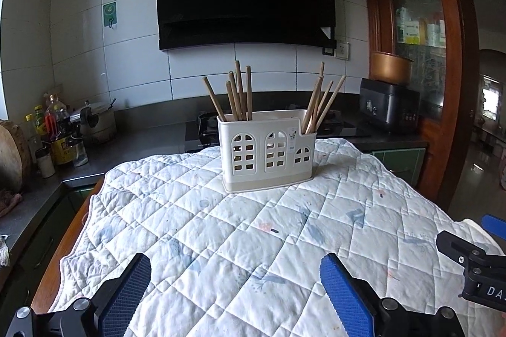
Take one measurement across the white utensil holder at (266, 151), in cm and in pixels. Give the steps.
Real size ≈ 15.6 cm
Opposite edges: (265, 111), (272, 187)
Size in the image = √((272 − 265)² + (187 − 111)²) = 76 px
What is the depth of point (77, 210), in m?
0.696
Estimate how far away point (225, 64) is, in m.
1.033
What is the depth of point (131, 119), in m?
1.051
